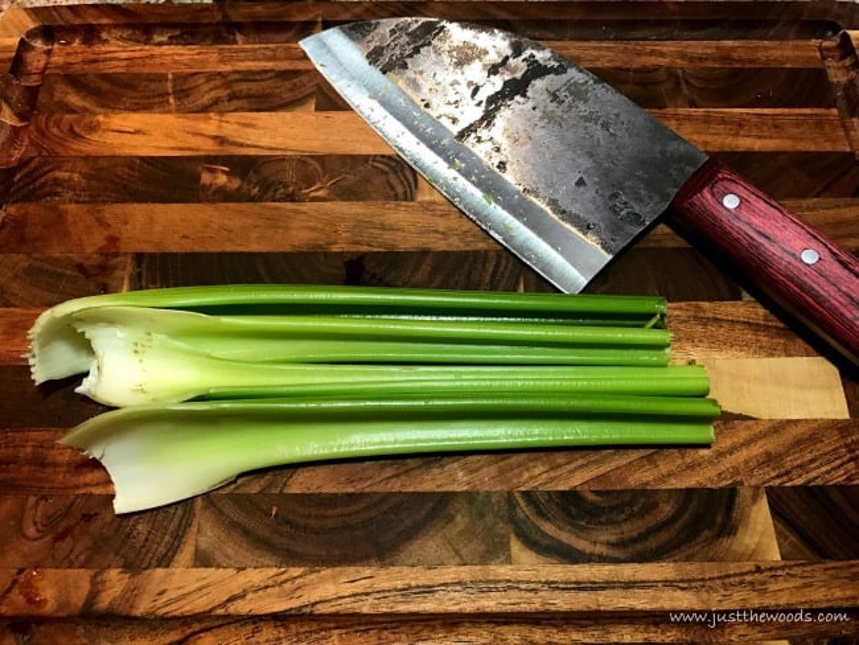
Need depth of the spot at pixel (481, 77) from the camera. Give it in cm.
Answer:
~50.1 cm
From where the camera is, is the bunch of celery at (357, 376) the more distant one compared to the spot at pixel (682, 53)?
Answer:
No
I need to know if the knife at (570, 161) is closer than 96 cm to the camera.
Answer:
Yes
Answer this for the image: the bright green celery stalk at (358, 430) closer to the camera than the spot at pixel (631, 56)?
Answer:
Yes
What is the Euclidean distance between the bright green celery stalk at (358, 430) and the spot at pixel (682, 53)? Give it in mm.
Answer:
~248 mm
